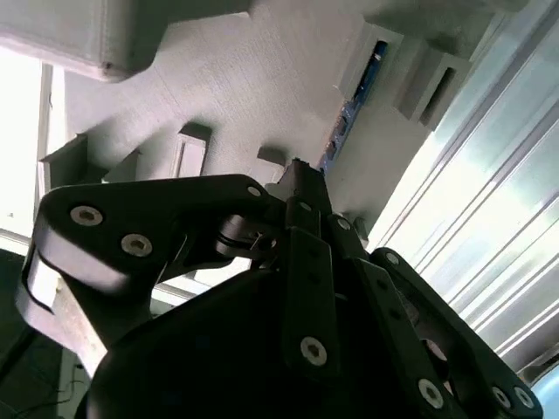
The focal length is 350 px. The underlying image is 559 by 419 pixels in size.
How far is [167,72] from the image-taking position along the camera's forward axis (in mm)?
187

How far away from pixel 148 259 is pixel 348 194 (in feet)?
0.550

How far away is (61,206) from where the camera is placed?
7.5cm

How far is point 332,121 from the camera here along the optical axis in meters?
0.198

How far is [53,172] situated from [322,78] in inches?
6.14

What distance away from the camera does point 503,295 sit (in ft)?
0.869

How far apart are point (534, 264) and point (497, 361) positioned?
200mm

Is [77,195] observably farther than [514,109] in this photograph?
No

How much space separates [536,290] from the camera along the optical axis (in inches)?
10.19

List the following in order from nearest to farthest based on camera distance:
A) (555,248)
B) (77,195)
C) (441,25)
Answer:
(77,195), (441,25), (555,248)

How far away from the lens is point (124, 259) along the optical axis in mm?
71

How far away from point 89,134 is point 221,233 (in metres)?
0.148

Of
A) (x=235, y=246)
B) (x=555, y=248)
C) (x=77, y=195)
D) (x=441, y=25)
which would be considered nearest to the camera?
(x=77, y=195)

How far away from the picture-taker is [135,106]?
19.9cm

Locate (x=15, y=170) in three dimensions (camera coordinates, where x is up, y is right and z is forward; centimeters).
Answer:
(2.4, -17.9, 23.3)

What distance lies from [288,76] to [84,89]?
0.116 meters

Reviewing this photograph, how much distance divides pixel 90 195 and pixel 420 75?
0.167m

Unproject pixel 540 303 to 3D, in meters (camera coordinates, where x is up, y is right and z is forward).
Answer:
(-0.075, 0.203, 0.266)

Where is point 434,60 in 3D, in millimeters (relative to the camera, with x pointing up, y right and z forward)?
(73, 78, 172)

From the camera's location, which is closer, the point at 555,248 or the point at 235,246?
the point at 235,246

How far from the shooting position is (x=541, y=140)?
201mm

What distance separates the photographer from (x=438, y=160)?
0.699 feet
